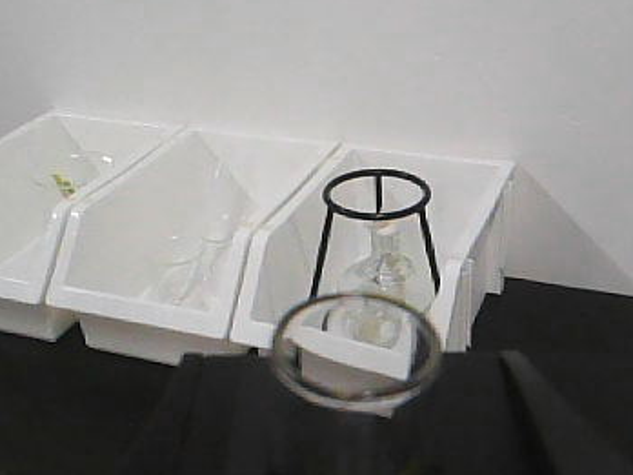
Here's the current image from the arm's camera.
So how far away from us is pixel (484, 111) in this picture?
I'd estimate 741 mm.
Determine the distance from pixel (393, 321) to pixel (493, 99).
Looks like 650 mm.
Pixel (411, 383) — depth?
It's roughly 96 mm from the lens.
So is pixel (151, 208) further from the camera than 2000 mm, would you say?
no
